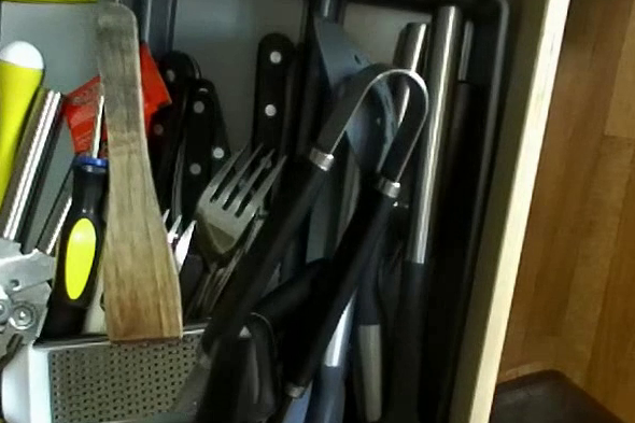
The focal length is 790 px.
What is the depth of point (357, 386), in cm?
52.2
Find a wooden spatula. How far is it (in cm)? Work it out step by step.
Position in the image: (142, 306)
Edge pixels: (109, 3), (146, 339)
Size in the image = √((146 - 109)² + (339 - 3)²) = 338 px
Real size ≈ 20.6 cm
Distance from the camera = focal length × real size / size in the image = 790 × 20.6 / 338 = 48.1 cm
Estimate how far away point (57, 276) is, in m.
0.488
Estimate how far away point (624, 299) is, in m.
1.276
